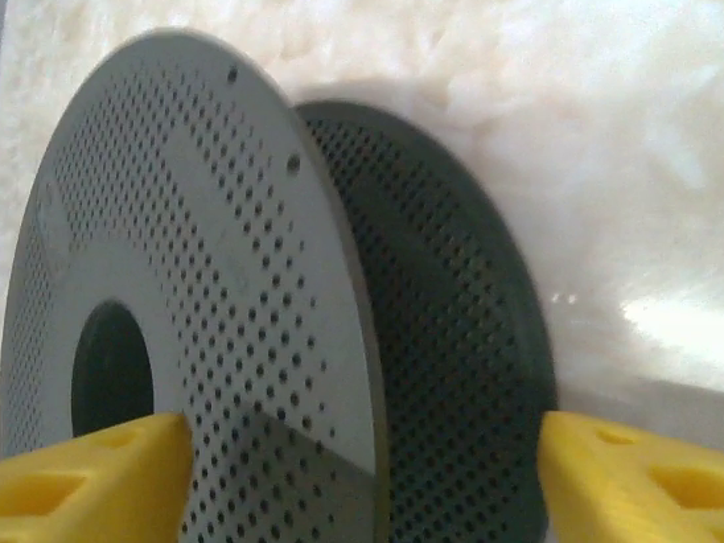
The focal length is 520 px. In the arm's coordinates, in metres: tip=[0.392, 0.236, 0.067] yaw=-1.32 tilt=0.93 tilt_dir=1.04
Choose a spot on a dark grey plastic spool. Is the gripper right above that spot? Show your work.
Dark grey plastic spool: pixel (459, 321)
Where the gripper would land: (367, 438)
Gap right in the image ~ -0.012 m (as if seen from straight overhead; perspective puts the point's pixel right of the landing spot)
Gap up in the image ~ 0.021 m
Image right, in the arm's axes = (cos(yaw), sin(yaw)) = (cos(-1.32), sin(-1.32)) = (0.248, -0.969)
Image up, in the arm's axes = (-sin(yaw), cos(yaw)) = (0.969, 0.248)
Move = gap right * image right + gap up * image up = -0.012 * (0.248, -0.969) + 0.021 * (0.969, 0.248) = (0.017, 0.017) m
Goal = tip + move = (0.392, 0.236) + (0.017, 0.017) = (0.409, 0.253) m
Distance to move = sqrt(0.017**2 + 0.017**2) = 0.024 m
Lined up (within 0.02 m)? 0.024 >= 0.02, so no
